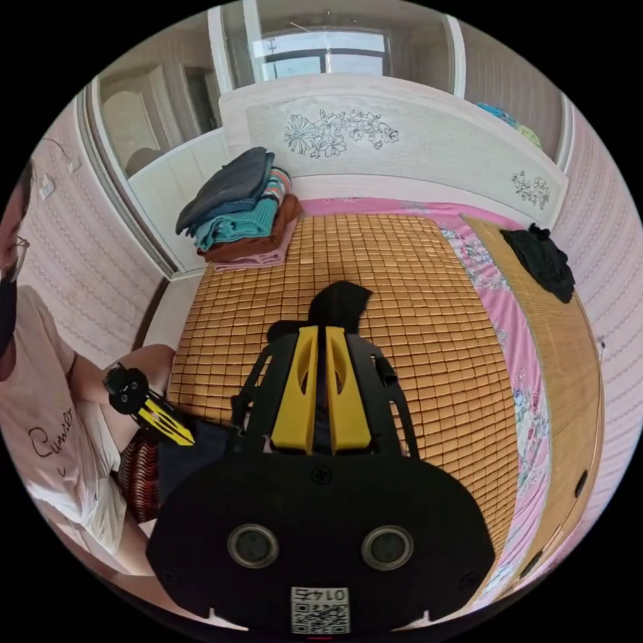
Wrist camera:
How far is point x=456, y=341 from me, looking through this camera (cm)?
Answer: 36.3 cm
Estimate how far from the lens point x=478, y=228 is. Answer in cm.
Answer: 64.7 cm
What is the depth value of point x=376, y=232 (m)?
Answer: 0.571 m
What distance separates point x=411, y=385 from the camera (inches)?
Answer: 12.9 in
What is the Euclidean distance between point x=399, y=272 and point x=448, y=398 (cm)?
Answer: 33.8 cm
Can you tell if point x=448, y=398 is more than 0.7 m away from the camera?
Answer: nope
